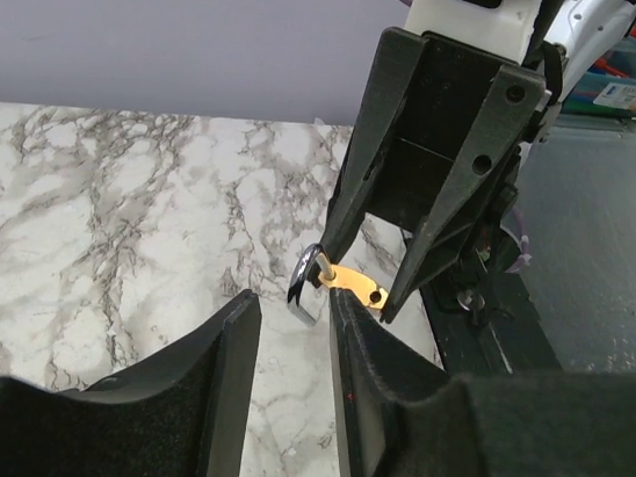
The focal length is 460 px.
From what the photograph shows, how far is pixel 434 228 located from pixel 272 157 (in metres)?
0.461

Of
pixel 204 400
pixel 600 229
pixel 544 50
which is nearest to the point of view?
pixel 204 400

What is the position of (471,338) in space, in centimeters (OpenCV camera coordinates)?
(15.7, 10.2, 46.5)

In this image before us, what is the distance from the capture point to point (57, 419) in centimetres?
3.7

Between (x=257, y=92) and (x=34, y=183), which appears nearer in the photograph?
(x=34, y=183)

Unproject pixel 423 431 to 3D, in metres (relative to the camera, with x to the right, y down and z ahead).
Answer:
(0.009, 0.016, 0.038)

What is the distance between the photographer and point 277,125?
0.689 metres

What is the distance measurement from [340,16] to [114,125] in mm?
352

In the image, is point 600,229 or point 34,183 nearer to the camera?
point 34,183

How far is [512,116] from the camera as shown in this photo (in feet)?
0.645

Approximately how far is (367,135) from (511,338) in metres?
0.346

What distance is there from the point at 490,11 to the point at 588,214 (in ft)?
1.768

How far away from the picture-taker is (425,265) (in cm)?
21.0

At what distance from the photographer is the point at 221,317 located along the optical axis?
0.114 metres

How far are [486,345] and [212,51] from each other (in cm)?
53.6

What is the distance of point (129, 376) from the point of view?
78 millimetres

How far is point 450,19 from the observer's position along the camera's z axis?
0.214 metres

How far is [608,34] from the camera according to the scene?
439 millimetres

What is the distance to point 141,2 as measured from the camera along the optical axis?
1.978 feet

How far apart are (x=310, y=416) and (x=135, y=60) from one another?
55.3 centimetres

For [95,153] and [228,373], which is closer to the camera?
[228,373]

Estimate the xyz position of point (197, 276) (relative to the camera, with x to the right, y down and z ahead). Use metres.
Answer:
(-0.124, 0.040, 0.469)

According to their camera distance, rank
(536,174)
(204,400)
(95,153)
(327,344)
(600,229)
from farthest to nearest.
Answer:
(536,174), (600,229), (95,153), (327,344), (204,400)
